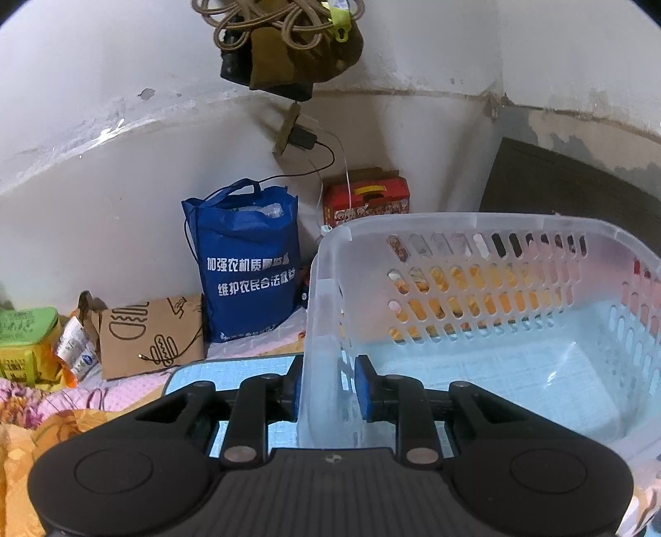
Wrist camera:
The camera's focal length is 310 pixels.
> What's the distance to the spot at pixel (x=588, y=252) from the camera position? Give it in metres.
0.205 metres
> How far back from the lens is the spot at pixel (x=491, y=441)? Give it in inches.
2.4 inches
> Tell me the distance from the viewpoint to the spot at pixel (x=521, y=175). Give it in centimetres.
90.6 centimetres
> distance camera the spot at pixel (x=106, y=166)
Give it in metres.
0.538 metres
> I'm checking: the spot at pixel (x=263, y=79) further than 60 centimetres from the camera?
No
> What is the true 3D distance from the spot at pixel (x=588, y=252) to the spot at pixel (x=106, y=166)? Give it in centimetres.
87.2 centimetres
